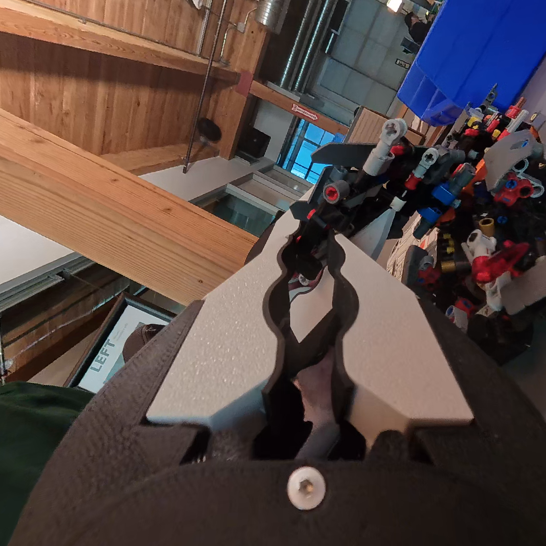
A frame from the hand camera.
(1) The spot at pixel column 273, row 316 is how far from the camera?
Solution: 4.0 in or so.
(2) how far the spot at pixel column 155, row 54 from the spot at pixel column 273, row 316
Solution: It's about 154.3 in.
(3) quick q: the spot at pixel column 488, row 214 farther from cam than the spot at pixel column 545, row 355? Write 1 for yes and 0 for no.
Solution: 1
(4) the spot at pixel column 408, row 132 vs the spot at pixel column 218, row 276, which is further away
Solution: The spot at pixel column 218, row 276 is further.
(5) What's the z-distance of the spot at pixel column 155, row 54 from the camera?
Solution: 126.3 in.
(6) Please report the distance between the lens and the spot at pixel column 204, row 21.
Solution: The spot at pixel column 204, row 21 sits about 164.8 in away.
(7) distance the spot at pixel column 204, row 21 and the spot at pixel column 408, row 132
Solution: Around 188.1 in, point to point.
